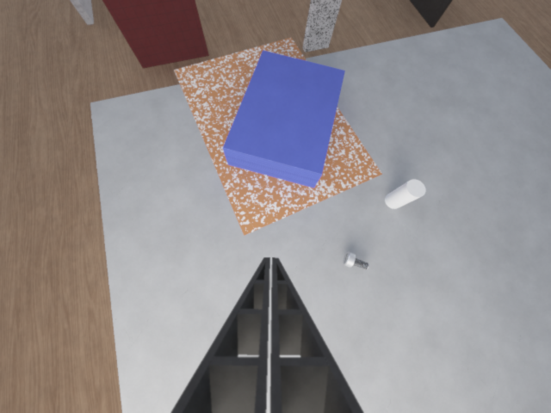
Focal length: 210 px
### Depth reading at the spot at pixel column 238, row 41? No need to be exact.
172 cm

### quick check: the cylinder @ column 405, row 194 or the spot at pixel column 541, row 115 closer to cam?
The cylinder @ column 405, row 194

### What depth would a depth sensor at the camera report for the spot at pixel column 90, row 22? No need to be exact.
168 cm

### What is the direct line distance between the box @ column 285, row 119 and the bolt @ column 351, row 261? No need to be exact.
25 cm

